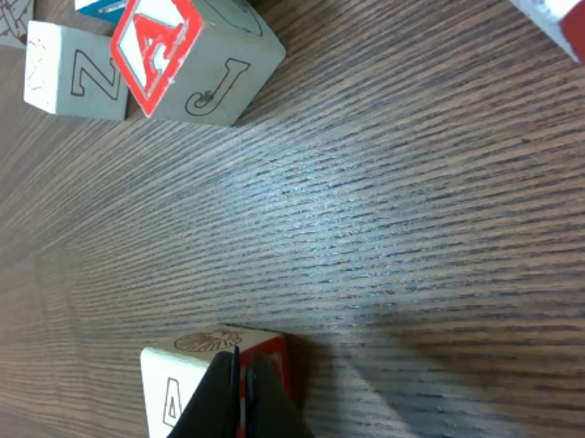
(1) Can you tell how far the spot at column 563, row 296 is from the camera? Use centimetres. Just the number.
Solution: 8.4
(2) Pick the farther one: the spot at column 276, row 239 or the spot at column 375, row 58.
Solution: spot at column 276, row 239
(3) Please report the distance between the lens and the spot at column 302, row 396. Use centimetres. Just the number.
Solution: 12.1
(4) what depth is the spot at column 571, row 81 at
Use centimetres. Just the number.
Solution: 8.0
(5) I'd like the distance from the camera to the spot at column 227, row 394. Use centimetres. Just the number.
Solution: 7.2
